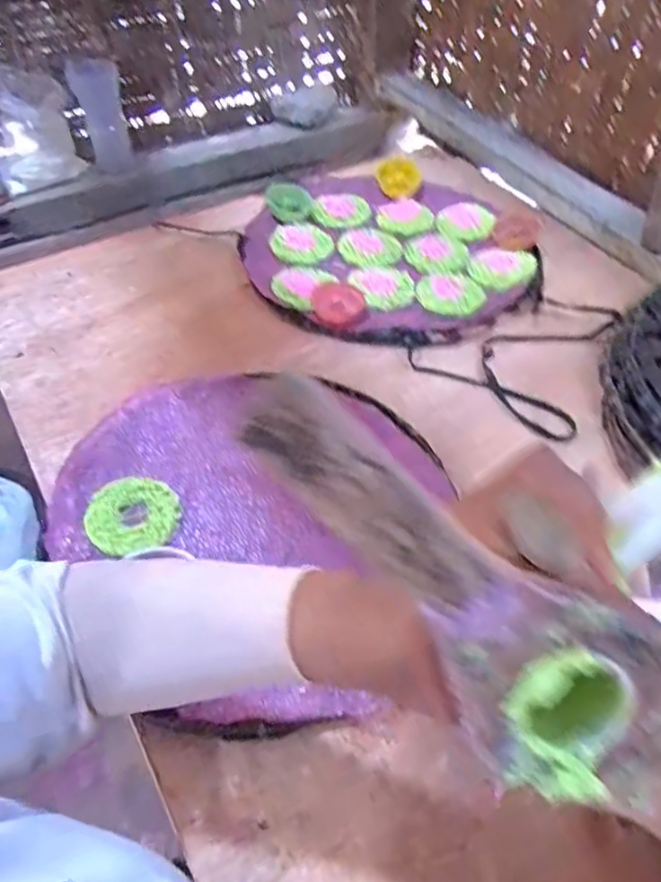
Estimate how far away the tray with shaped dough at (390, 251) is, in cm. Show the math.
Edges: (238, 253), (538, 230)
Real size ≈ 38.4 cm
Apparent size = √((538 - 238)² + (253 - 230)²) = 301 px
Focal length ≈ 660 px
Depth = focal length · real size / apparent size = 660 · 38.4 / 301 = 84.2 cm
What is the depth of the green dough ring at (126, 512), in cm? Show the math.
Edges: (82, 518), (182, 518)
Real size ≈ 8.9 cm
Apparent size = 182 - 82 = 100 px
Depth = focal length · real size / apparent size = 660 · 8.9 / 100 = 58.7 cm
